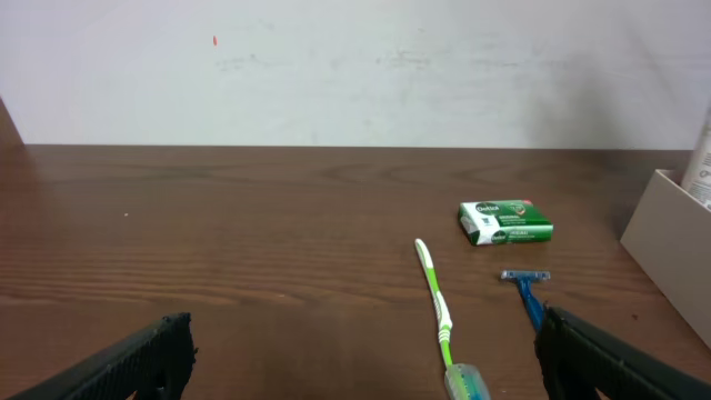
Input: How much lateral travel brings the tool tip in line with the green-and-white Dettol soap packet at (x=507, y=221), in inches? No need to be exact.
Output: 6 inches to the right, roughly.
Input: Estimate the sideways and vertical offset of the green toothbrush at (x=464, y=377) from the gripper's line of sight. (in inches) No need to be exact.
Output: You'd go 3 inches to the right and 6 inches down.
Input: Need to know: does aligning with the blue razor at (x=524, y=278) require a leftward move of the jaws? Return a boolean.
Output: False
Input: Where along the depth axis is the blue razor at (x=524, y=278), counting from the camera, in inches? No need to be exact.
Output: Maybe 13 inches.
